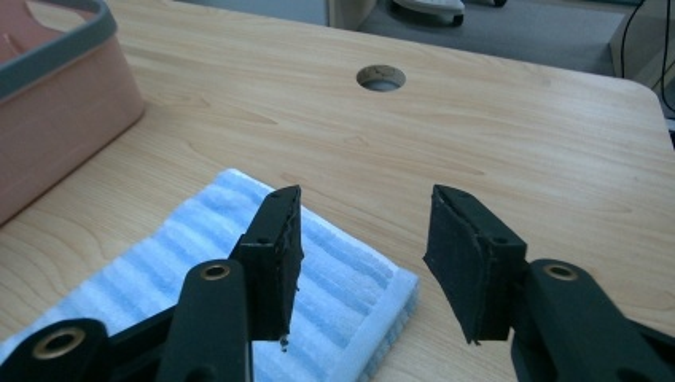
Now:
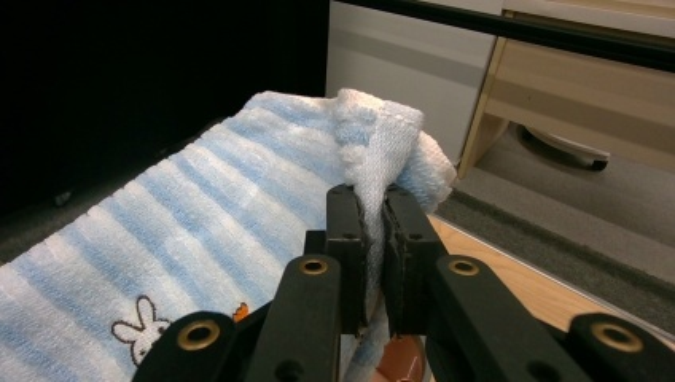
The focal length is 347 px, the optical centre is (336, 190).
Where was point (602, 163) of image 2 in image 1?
[460, 17]
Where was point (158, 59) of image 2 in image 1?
out of view
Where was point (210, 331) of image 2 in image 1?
on the gripper
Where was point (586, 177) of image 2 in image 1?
[449, 33]
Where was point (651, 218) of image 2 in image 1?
[500, 55]
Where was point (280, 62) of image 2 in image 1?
out of view
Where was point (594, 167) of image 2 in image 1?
[455, 23]
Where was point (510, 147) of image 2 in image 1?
[380, 20]
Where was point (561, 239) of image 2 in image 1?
hidden
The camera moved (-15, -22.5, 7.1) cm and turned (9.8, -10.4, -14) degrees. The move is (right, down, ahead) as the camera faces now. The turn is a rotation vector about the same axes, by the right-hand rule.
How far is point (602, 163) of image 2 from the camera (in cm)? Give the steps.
Same point in image 1: (460, 17)
Lens distortion: small
With the camera's turn undone = (460, 17) rotated by (-9.8, 10.4, 14) degrees = (559, 116)
Disparity in y = 116 − 163 = -47 px
Pixels from centre = 116 − 190 = -74 px
Depth = (focal length × move down − pixels from centre × move ahead) / disparity = (347 × (-22.5) − (-74) × 7.1) / (-47) = (-7807.5 − (-525.4)) / (-47) = -7282.1 / (-47) = 154.9 cm
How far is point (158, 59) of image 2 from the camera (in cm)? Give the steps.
Same point in image 1: out of view, so can't triangulate
Depth by eye ≈ 118.2 cm
